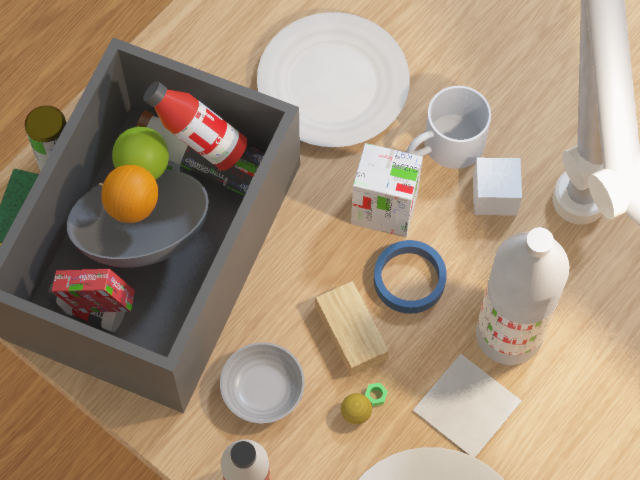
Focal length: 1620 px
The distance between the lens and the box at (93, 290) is 1.99 m.
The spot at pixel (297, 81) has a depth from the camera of 2.24 m.
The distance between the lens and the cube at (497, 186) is 2.12 m.
